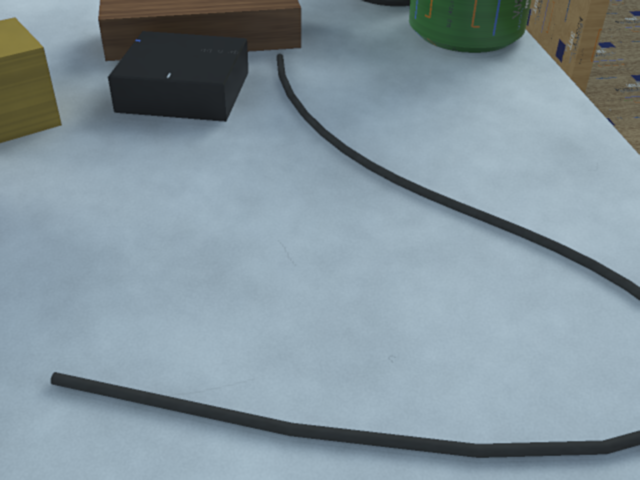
### What is the depth value of the box at (180,76) in cm? Format: JSON
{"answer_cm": 37.6}

### What is the depth value of the block at (200,18) in cm? Format: JSON
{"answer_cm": 43.1}

### What is the depth value of point (491,214) in cm? Format: JSON
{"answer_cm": 32.0}

### What is the depth value of point (255,454) in cm? Format: JSON
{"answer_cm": 22.9}

### What is the depth value of point (557,450) in cm? Format: JSON
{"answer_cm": 22.8}

### What is the depth value of point (183,17) in cm? Format: JSON
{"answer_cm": 42.9}

### Report the point-to-point distance between the block at (200,18) and the box at (180,76). Measure in cm. Format: JSON
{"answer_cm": 7.2}

